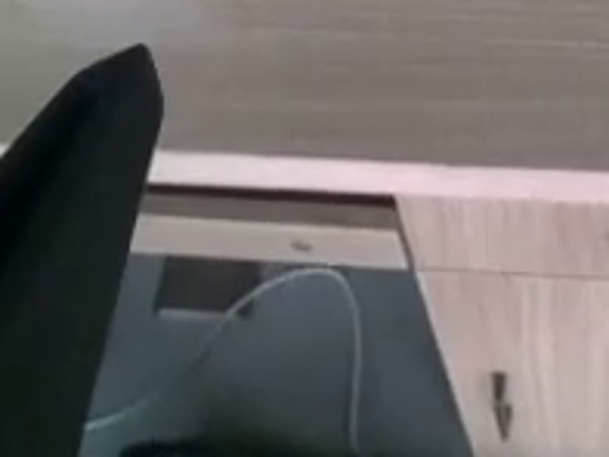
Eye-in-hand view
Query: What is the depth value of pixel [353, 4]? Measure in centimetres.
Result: 47.1 centimetres.
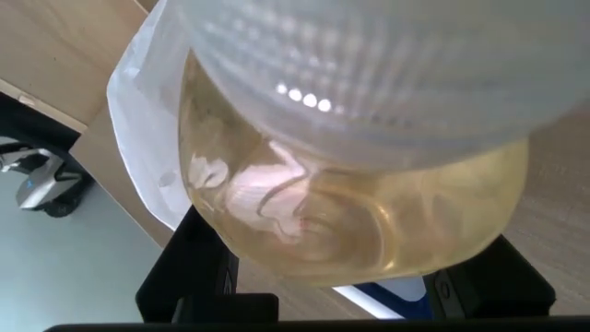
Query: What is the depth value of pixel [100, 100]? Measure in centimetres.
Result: 64.3 centimetres.
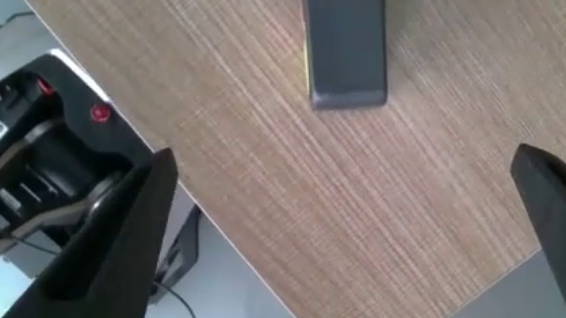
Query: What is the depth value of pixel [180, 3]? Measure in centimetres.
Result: 25.1 centimetres.
